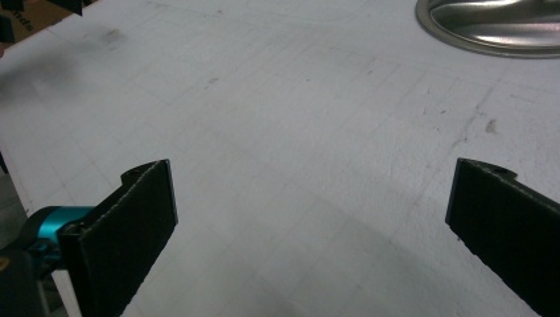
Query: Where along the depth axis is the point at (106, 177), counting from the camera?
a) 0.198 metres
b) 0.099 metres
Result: a
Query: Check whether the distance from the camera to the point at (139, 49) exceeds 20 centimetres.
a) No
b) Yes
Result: b
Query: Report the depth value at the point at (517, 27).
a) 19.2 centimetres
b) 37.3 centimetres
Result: a
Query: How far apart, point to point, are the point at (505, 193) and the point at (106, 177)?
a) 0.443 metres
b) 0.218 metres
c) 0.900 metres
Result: b
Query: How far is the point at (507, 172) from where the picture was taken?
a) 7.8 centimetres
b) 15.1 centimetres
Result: a
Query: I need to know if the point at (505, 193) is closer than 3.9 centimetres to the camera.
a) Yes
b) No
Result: b
